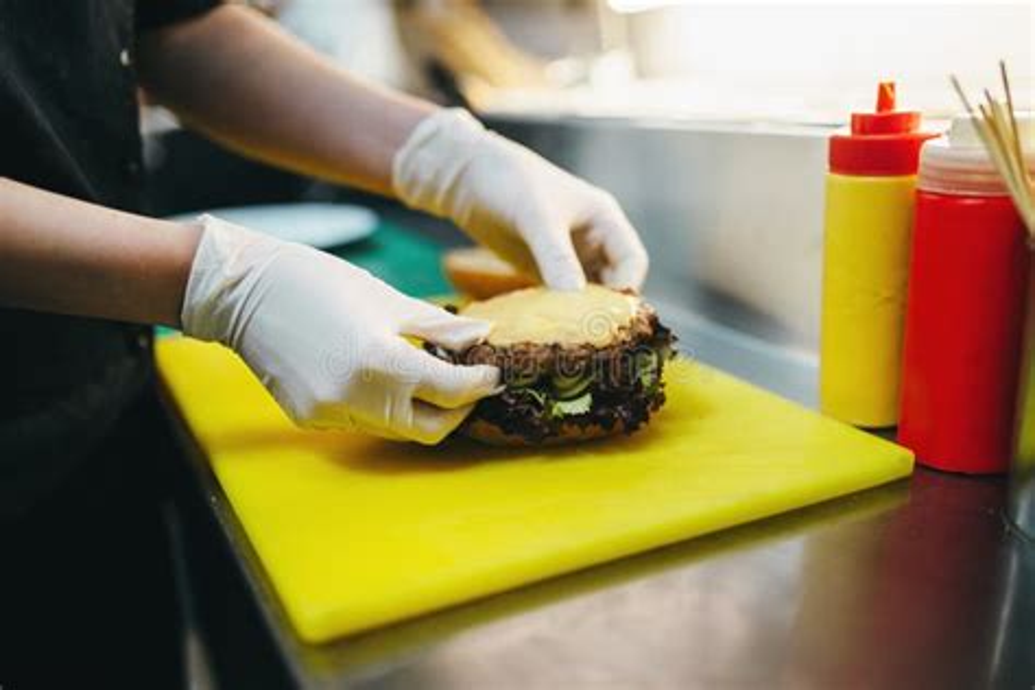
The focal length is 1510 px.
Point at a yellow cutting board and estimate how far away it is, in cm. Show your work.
Position in the image: (492, 496)
Edge pixels: (236, 503), (911, 470)
Apparent size = sqrt((911 - 236)**2 + (503 - 470)**2) = 676 px
Actual size ~ 34.5 cm
Depth = focal length * actual size / apparent size = 1510 * 34.5 / 676 = 77.1 cm
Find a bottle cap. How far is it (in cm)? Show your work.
Position in the image: (878, 140)
Edge pixels: (830, 171), (918, 116)
Apparent size = sqrt((918 - 830)**2 + (171 - 116)**2) = 104 px
Actual size ~ 5.5 cm
Depth = focal length * actual size / apparent size = 1510 * 5.5 / 104 = 79.9 cm
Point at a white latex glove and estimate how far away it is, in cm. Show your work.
Position in the image: (330, 337)
Edge pixels: (193, 265), (470, 407)
Apparent size = sqrt((470 - 193)**2 + (407 - 265)**2) = 311 px
Actual size ~ 16.5 cm
Depth = focal length * actual size / apparent size = 1510 * 16.5 / 311 = 80.1 cm
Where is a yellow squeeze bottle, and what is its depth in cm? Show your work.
Position in the image: (867, 263)
Edge pixels: (854, 424), (881, 84)
Apparent size = sqrt((881 - 854)**2 + (424 - 84)**2) = 341 px
Actual size ~ 18.8 cm
Depth = focal length * actual size / apparent size = 1510 * 18.8 / 341 = 83.2 cm
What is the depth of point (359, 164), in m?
1.082
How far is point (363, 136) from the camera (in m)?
1.071
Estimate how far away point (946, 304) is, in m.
0.776
